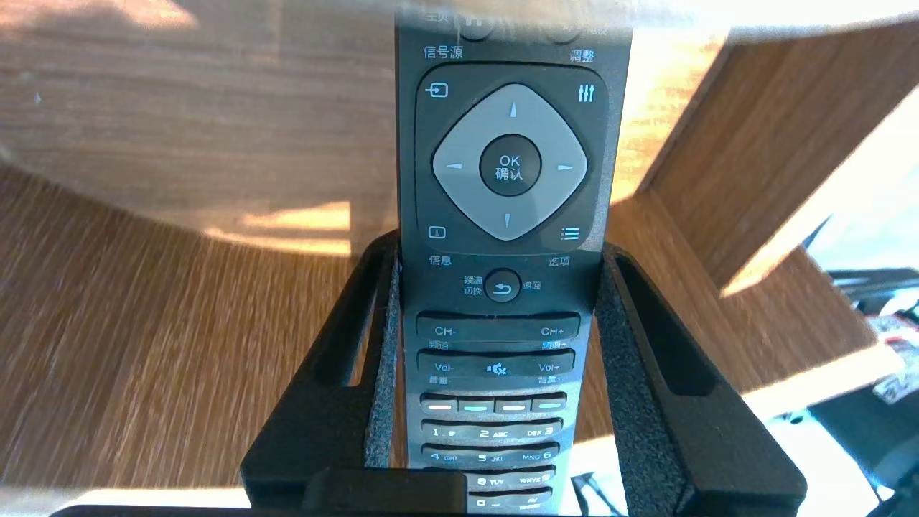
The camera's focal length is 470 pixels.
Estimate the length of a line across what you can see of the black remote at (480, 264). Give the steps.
Actual size ~ 4.5 cm
Edge pixels: (401, 255), (597, 278)
Size in pixels = sqrt((597 - 401)**2 + (278 - 255)**2) = 197 px
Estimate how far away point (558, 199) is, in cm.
10.1
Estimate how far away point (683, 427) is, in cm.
6.9
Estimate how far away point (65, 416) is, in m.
0.135
